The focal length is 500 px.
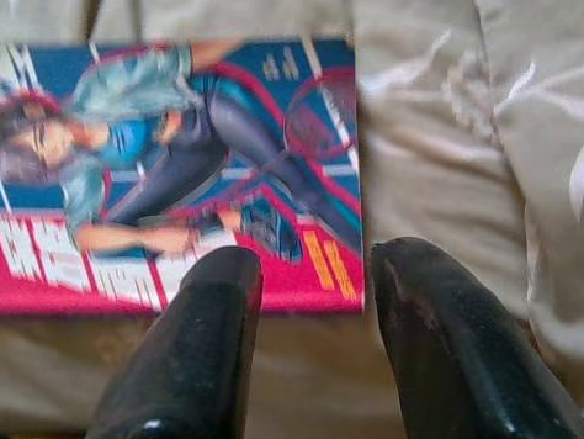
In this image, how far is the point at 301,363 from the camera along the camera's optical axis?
24.8cm

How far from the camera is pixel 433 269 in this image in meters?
0.078

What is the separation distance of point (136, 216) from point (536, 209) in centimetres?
19.6

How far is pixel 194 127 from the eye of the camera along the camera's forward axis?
0.264 meters

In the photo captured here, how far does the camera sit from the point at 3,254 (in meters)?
0.245

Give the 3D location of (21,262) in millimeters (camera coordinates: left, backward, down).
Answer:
(136, -245, 22)

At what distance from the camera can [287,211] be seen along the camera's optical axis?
9.82 inches

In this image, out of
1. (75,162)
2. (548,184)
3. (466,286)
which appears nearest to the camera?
(466,286)

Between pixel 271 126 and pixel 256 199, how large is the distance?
41 mm

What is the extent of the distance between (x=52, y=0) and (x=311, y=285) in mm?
227

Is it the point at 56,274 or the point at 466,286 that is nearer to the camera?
the point at 466,286

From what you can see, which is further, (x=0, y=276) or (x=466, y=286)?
(x=0, y=276)

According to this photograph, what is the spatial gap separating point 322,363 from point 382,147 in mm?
119

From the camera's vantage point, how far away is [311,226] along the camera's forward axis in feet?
0.812

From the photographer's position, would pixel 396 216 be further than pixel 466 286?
Yes

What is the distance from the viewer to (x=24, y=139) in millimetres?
264

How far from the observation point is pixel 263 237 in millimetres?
246

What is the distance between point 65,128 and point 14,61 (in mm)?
53

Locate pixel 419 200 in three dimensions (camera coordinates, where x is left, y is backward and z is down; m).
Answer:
(-0.067, -0.258, -0.010)

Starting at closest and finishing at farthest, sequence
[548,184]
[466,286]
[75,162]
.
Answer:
[466,286], [548,184], [75,162]

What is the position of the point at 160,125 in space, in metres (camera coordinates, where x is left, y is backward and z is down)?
(0.071, -0.265, -0.050)

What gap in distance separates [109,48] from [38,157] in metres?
0.071

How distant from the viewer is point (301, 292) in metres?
0.239
